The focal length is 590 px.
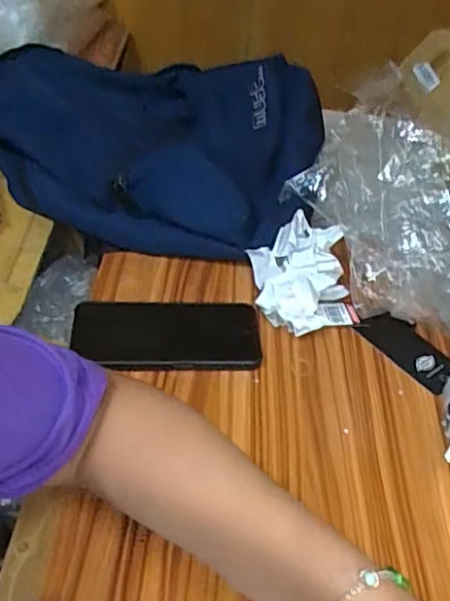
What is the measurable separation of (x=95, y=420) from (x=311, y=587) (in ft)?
0.503

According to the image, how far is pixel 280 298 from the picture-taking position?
576 millimetres

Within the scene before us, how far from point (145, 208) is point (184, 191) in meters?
0.046

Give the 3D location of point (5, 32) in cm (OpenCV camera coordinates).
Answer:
(-32.4, -39.5, 87.9)

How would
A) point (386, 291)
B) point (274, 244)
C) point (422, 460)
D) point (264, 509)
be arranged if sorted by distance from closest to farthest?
point (264, 509), point (422, 460), point (386, 291), point (274, 244)

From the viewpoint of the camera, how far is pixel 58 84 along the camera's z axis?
0.760m

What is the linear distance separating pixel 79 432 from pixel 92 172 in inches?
15.22

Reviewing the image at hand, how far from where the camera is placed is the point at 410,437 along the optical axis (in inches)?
19.74

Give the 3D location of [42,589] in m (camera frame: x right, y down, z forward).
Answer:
(-0.120, 0.190, 0.384)

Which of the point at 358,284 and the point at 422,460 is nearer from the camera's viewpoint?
the point at 422,460

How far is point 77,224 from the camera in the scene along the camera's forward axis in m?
0.643

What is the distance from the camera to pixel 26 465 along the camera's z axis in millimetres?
316

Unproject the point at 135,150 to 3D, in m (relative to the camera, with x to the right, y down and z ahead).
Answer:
(-0.099, -0.165, 0.654)

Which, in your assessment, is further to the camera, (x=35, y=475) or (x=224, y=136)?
(x=224, y=136)

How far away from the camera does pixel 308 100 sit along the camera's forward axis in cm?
72.3

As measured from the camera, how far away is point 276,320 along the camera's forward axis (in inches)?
22.74

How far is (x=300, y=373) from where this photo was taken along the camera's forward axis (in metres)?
0.539

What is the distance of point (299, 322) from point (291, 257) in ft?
0.275

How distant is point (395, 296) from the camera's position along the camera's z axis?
20.96 inches

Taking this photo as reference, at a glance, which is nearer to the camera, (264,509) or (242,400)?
(264,509)

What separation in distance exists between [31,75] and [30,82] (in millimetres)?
12

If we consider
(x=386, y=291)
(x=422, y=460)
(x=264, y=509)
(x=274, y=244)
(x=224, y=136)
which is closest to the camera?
(x=264, y=509)

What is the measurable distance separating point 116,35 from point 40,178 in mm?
421
